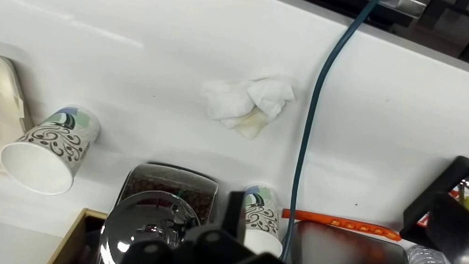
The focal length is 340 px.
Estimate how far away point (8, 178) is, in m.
0.625
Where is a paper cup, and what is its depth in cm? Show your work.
Location: (43, 157)
Opposite edges: (38, 125), (73, 177)
Size in the image = √((73 - 38)² + (177 - 125)²) = 63 px
Physical size ≈ 8.2 cm
Depth = focal length · physical size / size in the image = 340 · 8.2 / 63 = 44.3 cm
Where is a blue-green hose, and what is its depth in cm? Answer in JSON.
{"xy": [363, 15], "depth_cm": 40.0}
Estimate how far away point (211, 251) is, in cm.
10.8
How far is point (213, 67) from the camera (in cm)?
44.9
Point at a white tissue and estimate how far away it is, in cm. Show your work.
Location: (233, 96)
Opposite edges: (207, 112), (283, 107)
Size in the image = √((283 - 207)² + (112 - 107)²) = 76 px
Physical size ≈ 11.1 cm
Depth = focal length · physical size / size in the image = 340 · 11.1 / 76 = 49.7 cm
